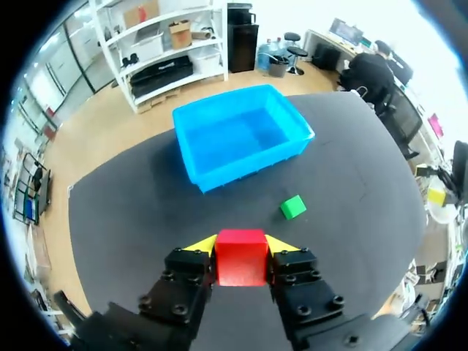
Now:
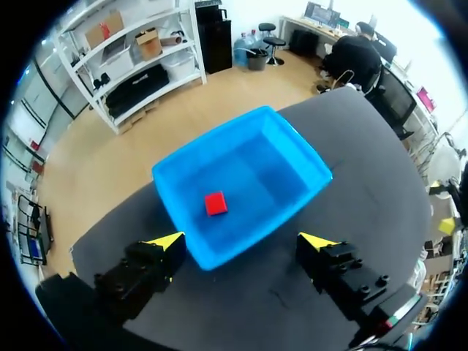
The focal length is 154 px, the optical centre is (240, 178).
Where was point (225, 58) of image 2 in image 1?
[248, 60]
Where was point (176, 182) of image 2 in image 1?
[188, 130]
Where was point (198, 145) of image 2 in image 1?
[212, 101]
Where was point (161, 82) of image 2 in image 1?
[186, 72]
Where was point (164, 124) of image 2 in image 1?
hidden
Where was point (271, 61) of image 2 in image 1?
[292, 70]
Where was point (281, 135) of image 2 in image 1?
[278, 107]
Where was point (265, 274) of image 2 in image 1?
[247, 218]
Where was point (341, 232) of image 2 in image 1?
[326, 199]
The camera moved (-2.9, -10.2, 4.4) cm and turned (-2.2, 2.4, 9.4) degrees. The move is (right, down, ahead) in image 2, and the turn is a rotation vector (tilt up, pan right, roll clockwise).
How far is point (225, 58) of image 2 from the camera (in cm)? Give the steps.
Match in image 1: (248, 60)
Lens distortion: too large to triangulate
Estimated depth ≈ 138.2 cm
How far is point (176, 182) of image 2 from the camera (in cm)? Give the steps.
Match in image 1: (188, 130)
Lens distortion: too large to triangulate
Estimated depth ≈ 25.4 cm
